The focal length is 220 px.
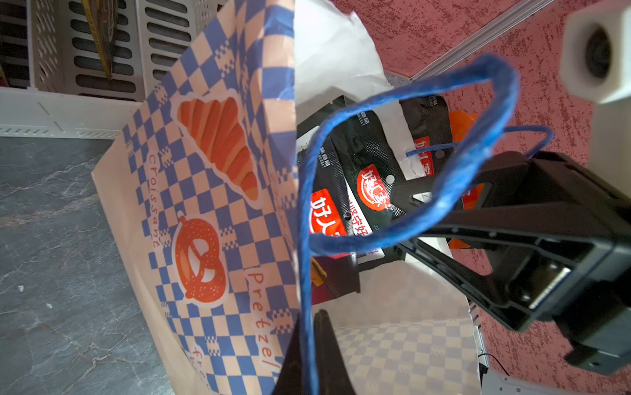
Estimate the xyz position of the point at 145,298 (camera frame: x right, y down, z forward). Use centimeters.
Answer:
(-14.5, 8.3, 19.2)

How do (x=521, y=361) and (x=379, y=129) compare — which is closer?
(x=379, y=129)

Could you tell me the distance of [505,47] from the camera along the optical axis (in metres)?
0.604

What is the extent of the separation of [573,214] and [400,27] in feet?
2.041

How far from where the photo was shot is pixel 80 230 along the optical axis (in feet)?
0.831

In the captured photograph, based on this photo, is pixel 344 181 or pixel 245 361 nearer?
pixel 245 361

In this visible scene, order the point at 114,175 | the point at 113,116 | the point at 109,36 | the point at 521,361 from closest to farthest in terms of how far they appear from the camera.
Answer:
the point at 114,175 → the point at 113,116 → the point at 109,36 → the point at 521,361

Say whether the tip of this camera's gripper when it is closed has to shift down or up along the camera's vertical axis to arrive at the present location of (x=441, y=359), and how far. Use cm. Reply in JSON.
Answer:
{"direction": "down", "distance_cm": 7.7}

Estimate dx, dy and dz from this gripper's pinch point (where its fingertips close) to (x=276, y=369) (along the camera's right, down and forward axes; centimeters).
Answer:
(-2.0, 3.8, 2.5)

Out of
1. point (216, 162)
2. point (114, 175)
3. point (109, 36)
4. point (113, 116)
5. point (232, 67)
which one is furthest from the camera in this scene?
point (109, 36)

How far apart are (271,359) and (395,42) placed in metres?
0.726

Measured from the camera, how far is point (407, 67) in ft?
2.386

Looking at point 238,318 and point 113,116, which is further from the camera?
point 113,116

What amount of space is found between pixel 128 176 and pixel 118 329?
0.199m

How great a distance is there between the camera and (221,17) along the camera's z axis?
0.306ft

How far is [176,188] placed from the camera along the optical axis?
0.143 m

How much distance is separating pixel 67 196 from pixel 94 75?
0.487ft

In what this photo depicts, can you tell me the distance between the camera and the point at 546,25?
54.1 cm

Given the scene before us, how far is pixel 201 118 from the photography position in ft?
0.387

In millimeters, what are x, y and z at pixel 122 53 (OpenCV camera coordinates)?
(-262, -183, 303)

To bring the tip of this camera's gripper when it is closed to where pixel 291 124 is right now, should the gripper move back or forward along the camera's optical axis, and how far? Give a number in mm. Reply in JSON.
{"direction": "back", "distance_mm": 20}

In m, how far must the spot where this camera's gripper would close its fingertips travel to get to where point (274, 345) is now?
0.041

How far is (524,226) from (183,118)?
180 mm

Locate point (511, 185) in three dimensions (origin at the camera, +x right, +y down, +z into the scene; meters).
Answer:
(0.127, -0.006, 0.141)

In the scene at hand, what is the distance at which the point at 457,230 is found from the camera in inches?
4.58

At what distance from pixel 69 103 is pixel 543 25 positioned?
0.921 meters

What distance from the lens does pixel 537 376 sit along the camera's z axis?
0.617 metres
